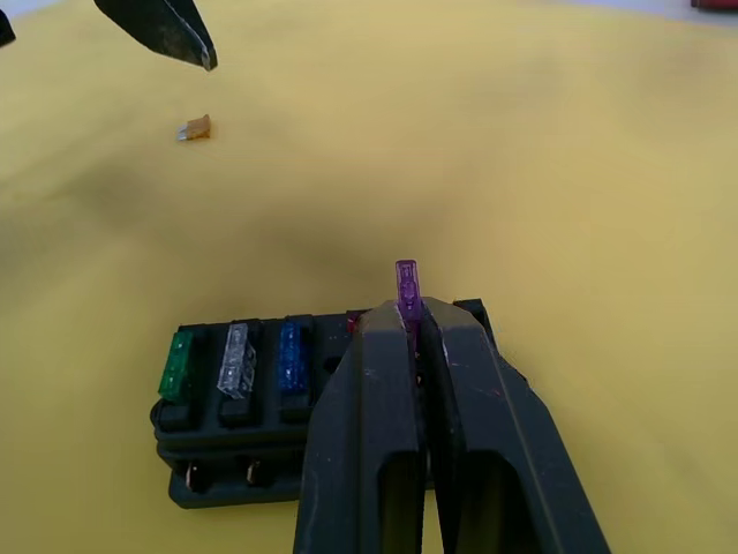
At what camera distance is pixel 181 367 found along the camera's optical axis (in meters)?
0.124

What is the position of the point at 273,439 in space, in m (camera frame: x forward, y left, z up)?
(0.122, 0.027, -0.044)

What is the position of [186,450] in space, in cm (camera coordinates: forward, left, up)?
(12.2, 5.0, -4.7)

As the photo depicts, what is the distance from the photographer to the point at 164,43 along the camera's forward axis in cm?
12.3

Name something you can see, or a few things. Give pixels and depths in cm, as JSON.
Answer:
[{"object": "olive-brown fuse", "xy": [194, 128], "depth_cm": 26.2}, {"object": "purple fuse", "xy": [406, 291], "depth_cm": 9.7}]

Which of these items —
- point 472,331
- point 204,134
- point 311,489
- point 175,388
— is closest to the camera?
point 311,489

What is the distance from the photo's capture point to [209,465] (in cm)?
12.6

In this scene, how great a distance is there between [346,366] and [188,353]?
0.074m

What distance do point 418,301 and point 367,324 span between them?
1.9cm

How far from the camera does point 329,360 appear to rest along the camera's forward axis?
0.439ft

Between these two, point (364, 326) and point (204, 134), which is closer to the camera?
point (364, 326)

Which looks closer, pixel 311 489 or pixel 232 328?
pixel 311 489

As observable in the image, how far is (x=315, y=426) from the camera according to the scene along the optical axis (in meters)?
0.062

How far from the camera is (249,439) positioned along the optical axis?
0.398 ft

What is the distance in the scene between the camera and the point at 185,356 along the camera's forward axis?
12.7cm

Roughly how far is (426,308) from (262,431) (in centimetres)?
6.1

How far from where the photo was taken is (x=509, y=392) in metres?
0.066
